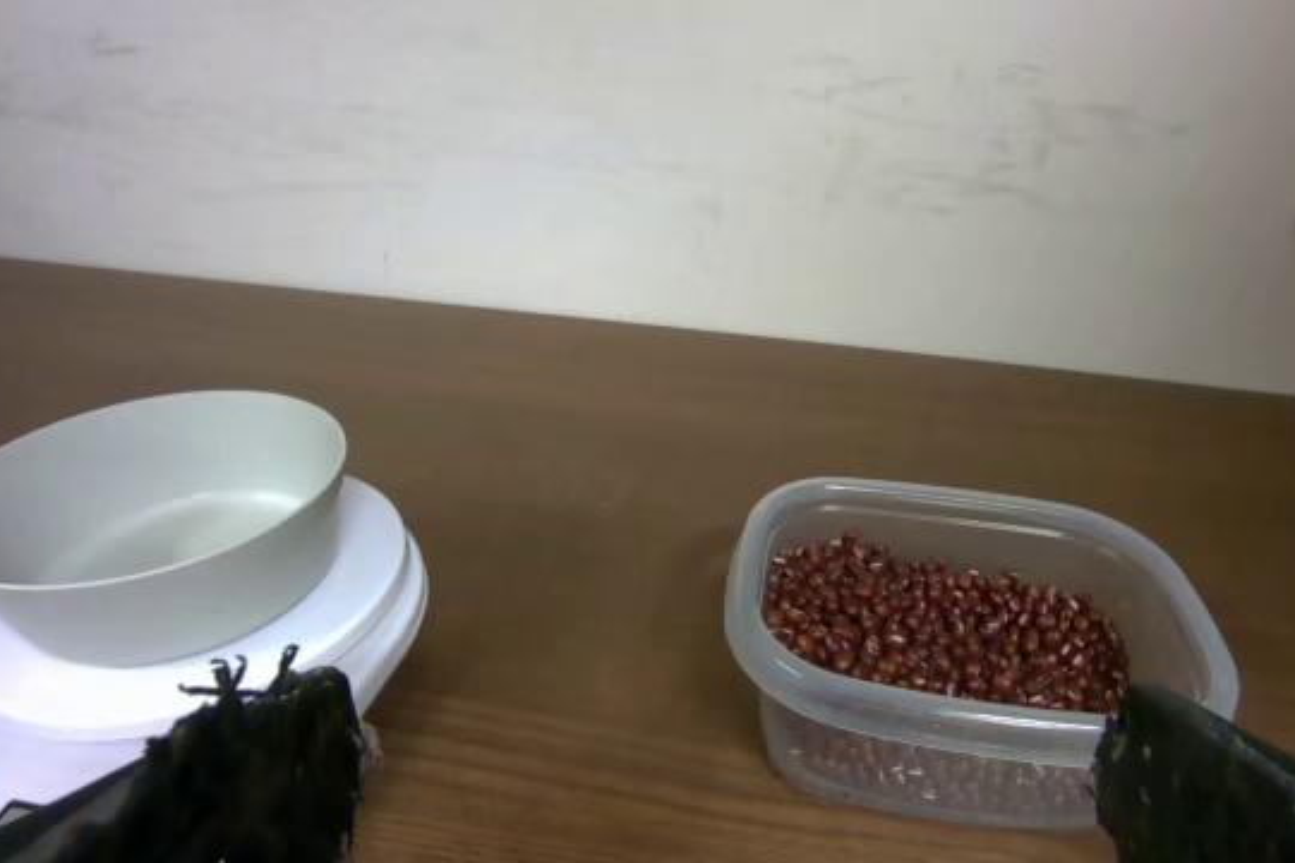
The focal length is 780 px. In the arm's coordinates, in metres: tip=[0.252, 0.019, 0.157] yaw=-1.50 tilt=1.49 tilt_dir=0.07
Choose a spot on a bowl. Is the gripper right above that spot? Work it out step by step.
Bowl: at (159, 504)
Spot straight below the gripper: below the image
Gap right in the image ≈ -0.230 m
Gap up in the image ≈ 0.188 m
Image right, in the arm's axes = (cos(yaw), sin(yaw)) = (cos(-1.50), sin(-1.50)) = (0.071, -0.997)
Image up, in the arm's axes = (-sin(yaw), cos(yaw)) = (0.997, 0.071)
Move = gap right · image right + gap up · image up = -0.230 · (0.071, -0.997) + 0.188 · (0.997, 0.071) = (0.171, 0.243) m
New position = tip + move = (0.252, 0.019) + (0.171, 0.243) = (0.423, 0.262) m
Distance to move = √(0.171² + 0.243²) = 0.297 m
Lined up (within 0.02 m)? 0.297 ≥ 0.02, so no
